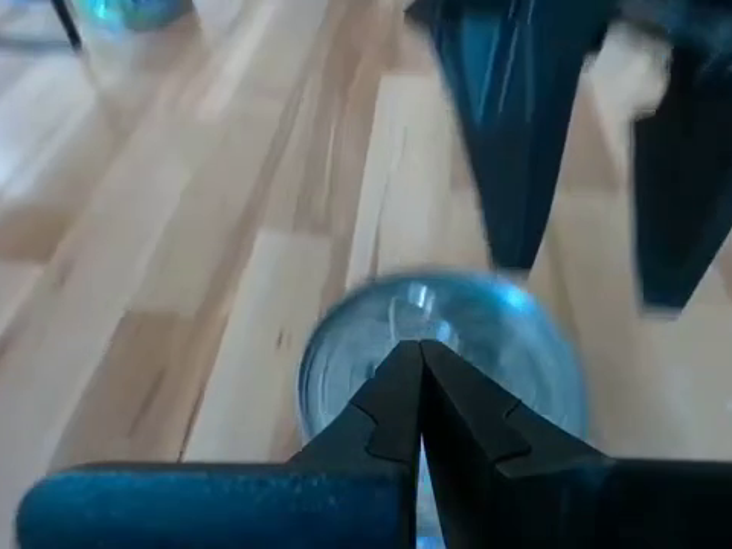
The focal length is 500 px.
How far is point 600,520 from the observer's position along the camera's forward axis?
0.037 m

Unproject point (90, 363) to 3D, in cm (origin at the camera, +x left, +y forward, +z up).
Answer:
(10.4, 18.8, -3.4)

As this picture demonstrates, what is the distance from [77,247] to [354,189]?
13.0cm

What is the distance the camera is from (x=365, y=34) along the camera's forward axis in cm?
35.1

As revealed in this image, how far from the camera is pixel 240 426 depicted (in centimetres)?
17.2

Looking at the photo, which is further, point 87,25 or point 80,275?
point 87,25

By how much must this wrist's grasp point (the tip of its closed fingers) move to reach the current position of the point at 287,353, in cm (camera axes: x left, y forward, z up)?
(4.3, 8.2, -1.0)

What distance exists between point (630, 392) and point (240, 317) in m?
0.152

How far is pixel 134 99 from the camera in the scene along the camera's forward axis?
299 millimetres

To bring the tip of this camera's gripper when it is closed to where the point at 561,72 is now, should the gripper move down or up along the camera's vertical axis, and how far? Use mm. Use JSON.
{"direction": "up", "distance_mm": 66}

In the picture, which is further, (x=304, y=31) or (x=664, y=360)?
(x=304, y=31)

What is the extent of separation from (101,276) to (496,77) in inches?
7.09

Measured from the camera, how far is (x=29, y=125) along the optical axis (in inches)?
11.15

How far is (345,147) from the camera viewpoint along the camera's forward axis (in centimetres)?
27.0

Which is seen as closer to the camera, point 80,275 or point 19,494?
point 19,494

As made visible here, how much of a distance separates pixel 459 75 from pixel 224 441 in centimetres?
13.8

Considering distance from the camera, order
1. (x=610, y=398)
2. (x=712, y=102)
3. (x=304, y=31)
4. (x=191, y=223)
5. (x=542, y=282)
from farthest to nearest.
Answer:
(x=304, y=31), (x=191, y=223), (x=542, y=282), (x=610, y=398), (x=712, y=102)

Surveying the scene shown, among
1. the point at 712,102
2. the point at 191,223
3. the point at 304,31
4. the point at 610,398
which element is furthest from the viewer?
the point at 304,31

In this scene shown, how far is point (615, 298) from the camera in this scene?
8.10 inches

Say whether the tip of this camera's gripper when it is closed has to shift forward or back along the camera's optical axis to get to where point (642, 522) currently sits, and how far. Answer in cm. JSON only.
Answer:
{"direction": "back", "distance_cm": 7.4}

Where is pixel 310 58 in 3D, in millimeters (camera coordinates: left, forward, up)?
(37, 329, 143)

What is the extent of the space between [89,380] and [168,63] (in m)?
0.229

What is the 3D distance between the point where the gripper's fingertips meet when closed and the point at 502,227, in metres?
0.041

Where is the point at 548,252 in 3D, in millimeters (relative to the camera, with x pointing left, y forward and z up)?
(-83, 222, 10)

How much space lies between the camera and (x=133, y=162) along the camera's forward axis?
263mm

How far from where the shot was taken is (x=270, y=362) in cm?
18.8

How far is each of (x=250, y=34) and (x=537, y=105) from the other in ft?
0.977
